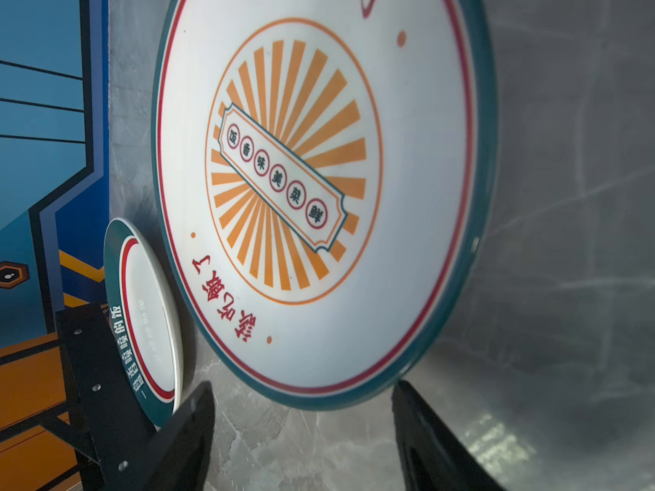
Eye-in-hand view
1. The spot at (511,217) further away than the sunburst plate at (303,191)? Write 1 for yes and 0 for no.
0
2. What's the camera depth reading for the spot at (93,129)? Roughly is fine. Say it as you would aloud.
Three hundred twenty-nine millimetres
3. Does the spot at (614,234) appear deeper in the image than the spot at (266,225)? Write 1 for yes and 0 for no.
0
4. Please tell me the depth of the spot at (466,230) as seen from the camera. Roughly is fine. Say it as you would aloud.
Seventy-one millimetres
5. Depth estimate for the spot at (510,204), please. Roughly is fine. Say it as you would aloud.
Eighty-five millimetres
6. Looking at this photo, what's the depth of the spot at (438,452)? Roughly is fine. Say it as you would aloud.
Sixty-eight millimetres
